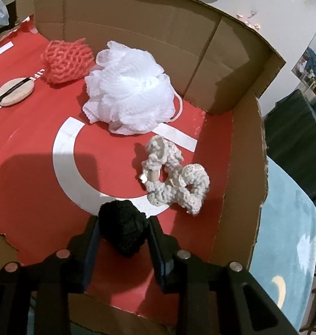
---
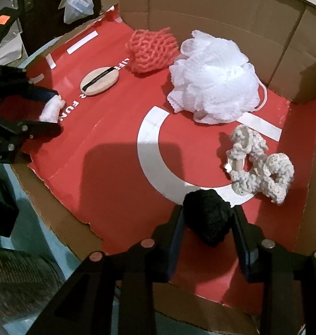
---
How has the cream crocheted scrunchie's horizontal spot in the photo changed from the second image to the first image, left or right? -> Left.
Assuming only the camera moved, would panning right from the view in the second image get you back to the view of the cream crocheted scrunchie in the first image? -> Yes.
